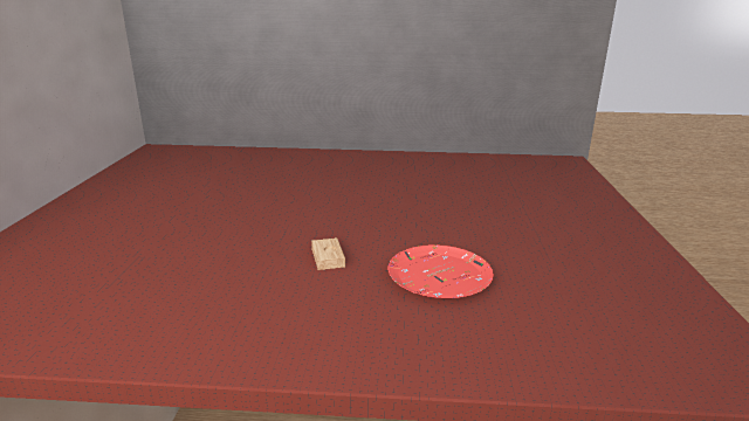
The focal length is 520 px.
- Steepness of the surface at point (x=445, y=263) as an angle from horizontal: 0°
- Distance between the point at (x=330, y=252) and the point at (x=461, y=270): 0.184 m
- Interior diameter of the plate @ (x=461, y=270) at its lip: 0.137 m
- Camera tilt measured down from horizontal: 24°
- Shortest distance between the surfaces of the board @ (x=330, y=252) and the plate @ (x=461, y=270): 0.061 m
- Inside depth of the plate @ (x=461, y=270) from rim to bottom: 0.008 m
